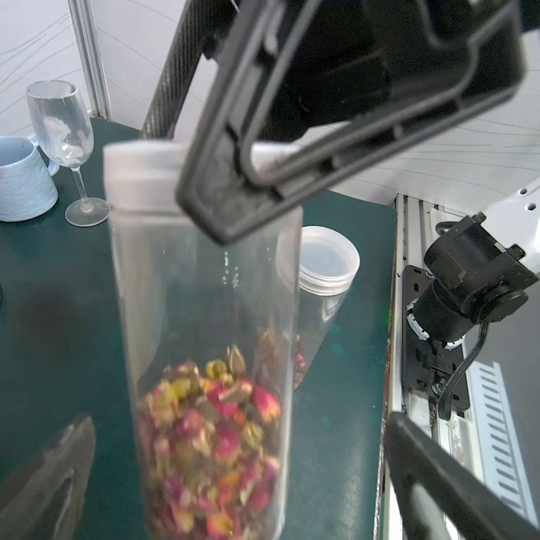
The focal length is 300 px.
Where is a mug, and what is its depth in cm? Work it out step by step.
Pixel: (13, 184)
Edges: (12, 221), (17, 136)
Span in the image = sqrt((17 - 12)^2 + (221 - 136)^2) = 85 px
Actual span: about 12.3 cm
Depth = focal length * actual span / span in the image = 300 * 12.3 / 85 = 43.4 cm
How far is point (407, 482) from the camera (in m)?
0.09
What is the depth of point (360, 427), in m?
0.32
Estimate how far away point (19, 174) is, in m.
0.43
